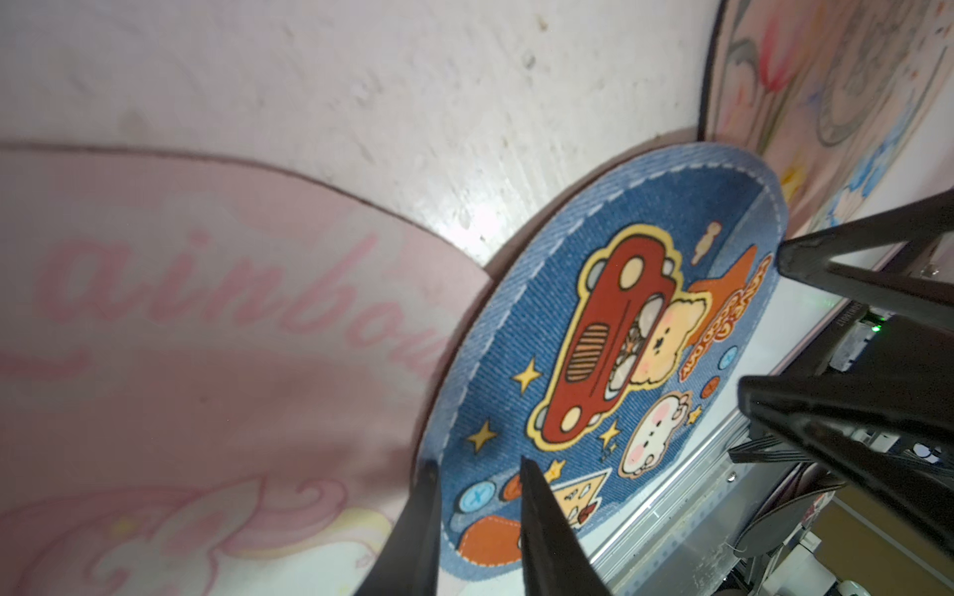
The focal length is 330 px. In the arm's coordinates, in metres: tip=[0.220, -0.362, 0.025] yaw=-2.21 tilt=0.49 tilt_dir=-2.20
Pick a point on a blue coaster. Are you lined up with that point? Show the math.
Blue coaster: pixel (594, 309)
Where the gripper would land: (467, 466)
Error right in the image ~ 0.044 m
Error up in the image ~ 0.039 m
Image right, in the arm's axes = (cos(yaw), sin(yaw)) = (cos(-2.21), sin(-2.21)) = (-0.597, -0.803)
Image up, in the arm's axes = (-sin(yaw), cos(yaw)) = (0.803, -0.597)
Move = error right * image right + error up * image up = 0.044 * (-0.597, -0.803) + 0.039 * (0.803, -0.597) = (0.005, -0.059) m
New position = tip + move = (0.220, -0.362) + (0.005, -0.059) = (0.225, -0.421) m
Distance to move = sqrt(0.005**2 + (-0.059)**2) = 0.059 m
Lined up (within 0.02 m)? 0.059 >= 0.02, so no
